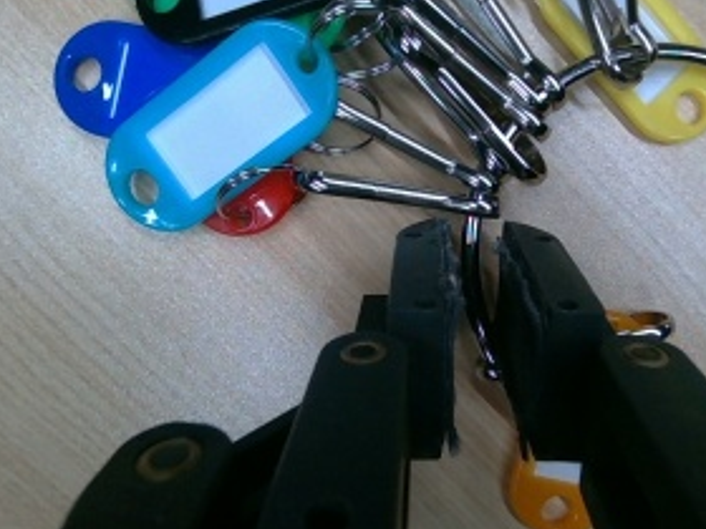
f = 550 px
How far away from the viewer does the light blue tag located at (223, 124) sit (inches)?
Estimated at 3.8 inches.
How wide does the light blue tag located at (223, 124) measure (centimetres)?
Maybe 2.0 centimetres.
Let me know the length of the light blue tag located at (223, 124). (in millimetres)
It measures roughly 47 millimetres.
